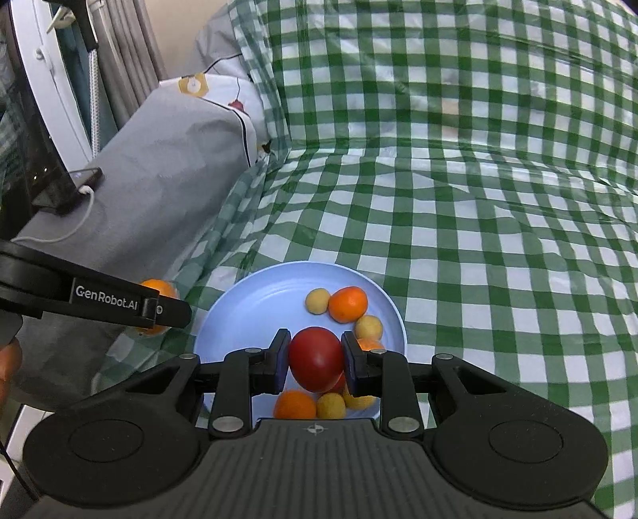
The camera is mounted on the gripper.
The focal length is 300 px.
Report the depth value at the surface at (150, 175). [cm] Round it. 33 cm
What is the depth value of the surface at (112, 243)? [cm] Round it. 28 cm
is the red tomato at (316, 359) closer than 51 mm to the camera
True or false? False
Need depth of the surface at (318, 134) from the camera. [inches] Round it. 22 in
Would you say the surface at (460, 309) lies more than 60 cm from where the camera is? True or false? False
